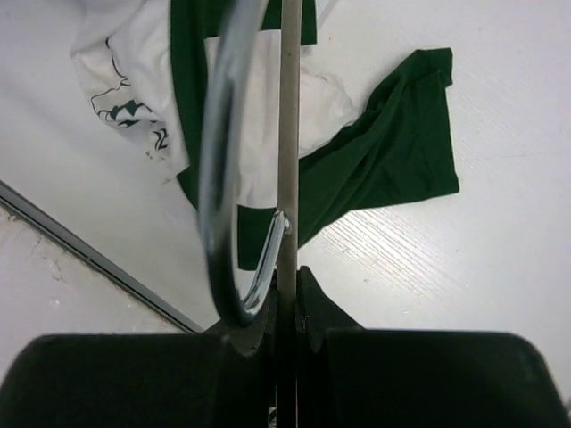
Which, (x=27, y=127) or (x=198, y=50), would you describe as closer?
(x=198, y=50)

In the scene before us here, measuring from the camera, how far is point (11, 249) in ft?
1.18

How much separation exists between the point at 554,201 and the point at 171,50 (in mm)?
414

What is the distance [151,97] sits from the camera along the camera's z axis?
29.0cm

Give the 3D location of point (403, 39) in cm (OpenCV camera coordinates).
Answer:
(12.1, -18.9, 37.1)

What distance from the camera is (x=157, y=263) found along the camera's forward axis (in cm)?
37.2

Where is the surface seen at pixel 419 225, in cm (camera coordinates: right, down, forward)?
(14.0, 0.9, 37.6)

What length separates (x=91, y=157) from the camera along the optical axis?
368mm

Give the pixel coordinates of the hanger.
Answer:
[287, 134]

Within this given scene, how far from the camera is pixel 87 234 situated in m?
0.37

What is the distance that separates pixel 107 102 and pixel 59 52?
0.10 m

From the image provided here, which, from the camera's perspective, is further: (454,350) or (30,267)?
(30,267)

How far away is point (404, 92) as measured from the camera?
35.2cm

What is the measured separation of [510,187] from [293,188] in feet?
1.17

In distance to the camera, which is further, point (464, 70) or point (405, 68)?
point (464, 70)

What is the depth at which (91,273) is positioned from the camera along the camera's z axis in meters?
0.36

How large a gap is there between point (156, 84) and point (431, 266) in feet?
1.06

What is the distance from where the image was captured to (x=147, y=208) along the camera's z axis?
370 millimetres
